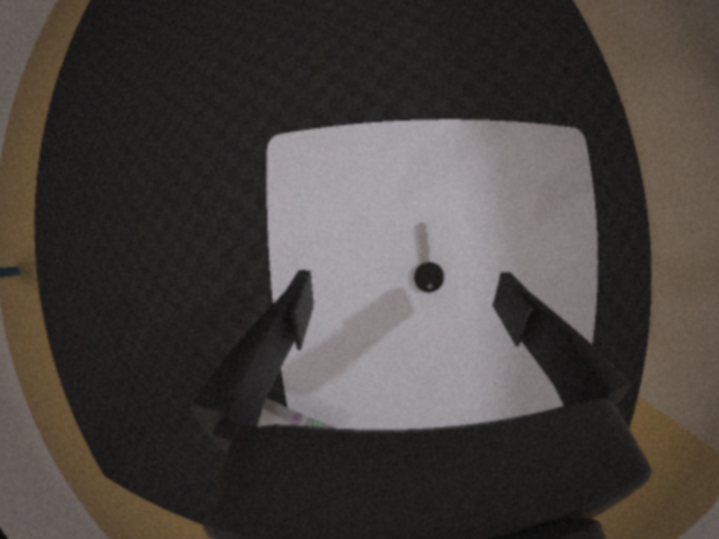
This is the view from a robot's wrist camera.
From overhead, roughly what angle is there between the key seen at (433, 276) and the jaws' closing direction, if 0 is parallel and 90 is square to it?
73°
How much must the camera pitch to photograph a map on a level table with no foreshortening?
9°
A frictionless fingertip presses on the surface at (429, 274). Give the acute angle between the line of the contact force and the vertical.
0°
